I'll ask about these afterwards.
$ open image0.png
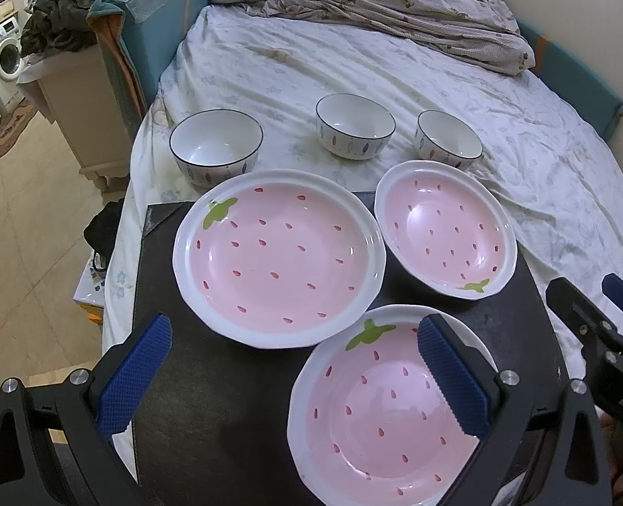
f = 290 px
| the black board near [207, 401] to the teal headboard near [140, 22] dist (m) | 0.513 |
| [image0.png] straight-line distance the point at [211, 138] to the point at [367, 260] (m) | 0.255 |
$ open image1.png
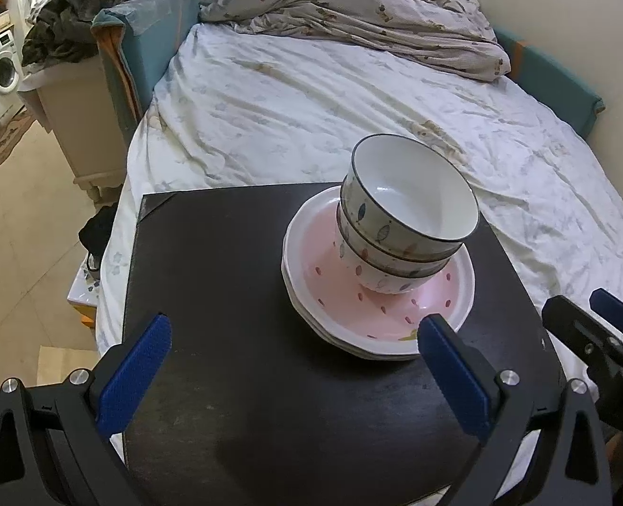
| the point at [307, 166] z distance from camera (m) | 0.402 |
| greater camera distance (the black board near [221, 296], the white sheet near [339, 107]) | white sheet |
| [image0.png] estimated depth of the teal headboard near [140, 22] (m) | 0.283 |
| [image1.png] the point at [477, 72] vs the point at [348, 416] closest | point at [348, 416] |
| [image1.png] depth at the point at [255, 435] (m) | 0.206 |
